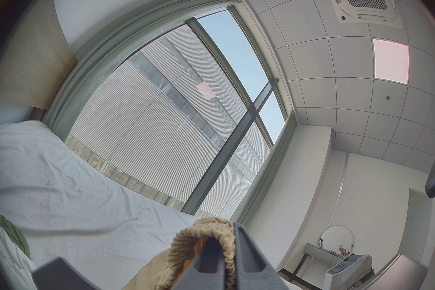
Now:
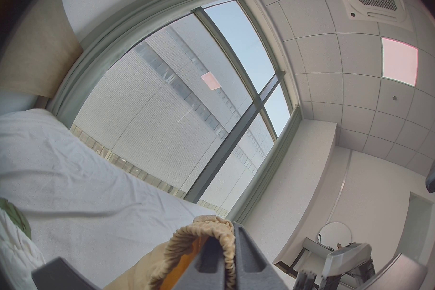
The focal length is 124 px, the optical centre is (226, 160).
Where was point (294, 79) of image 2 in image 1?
[287, 86]
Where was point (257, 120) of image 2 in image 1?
[253, 128]
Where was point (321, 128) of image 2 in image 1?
[316, 133]
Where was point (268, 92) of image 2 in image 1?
[262, 100]
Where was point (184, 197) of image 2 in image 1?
[182, 209]
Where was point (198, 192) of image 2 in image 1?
[196, 203]
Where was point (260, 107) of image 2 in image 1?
[255, 115]
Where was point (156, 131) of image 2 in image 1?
[151, 142]
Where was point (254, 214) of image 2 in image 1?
[254, 223]
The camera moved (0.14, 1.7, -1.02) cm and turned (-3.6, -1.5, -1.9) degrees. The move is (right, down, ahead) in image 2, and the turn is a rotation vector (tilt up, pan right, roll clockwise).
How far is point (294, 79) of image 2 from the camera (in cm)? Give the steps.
Match in image 1: (287, 86)
Lens distortion: too large to triangulate
Depth by eye: about 179.2 cm
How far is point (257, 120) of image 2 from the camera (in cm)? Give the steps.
Match in image 1: (253, 128)
Lens distortion: small
Without the rotation = (253, 128) rotated by (3.6, 1.5, 1.9) degrees = (258, 120)
Parallax in x = 258 - 257 = 1 px, too small to triangulate
Depth by eye: about 183.9 cm
